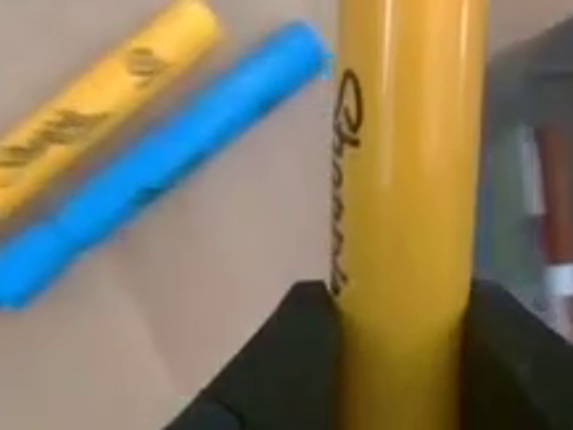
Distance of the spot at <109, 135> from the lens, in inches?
~10.0 inches
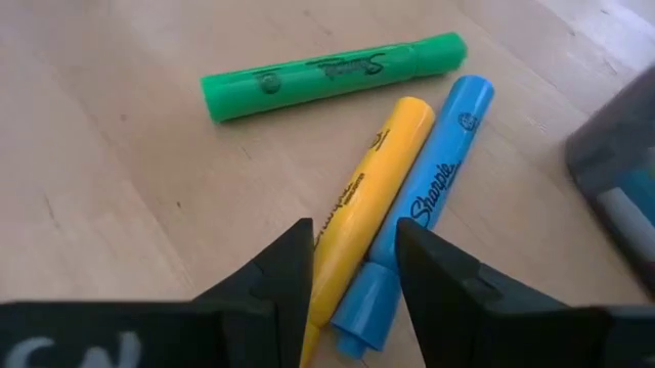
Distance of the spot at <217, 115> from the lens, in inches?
~5.4 inches
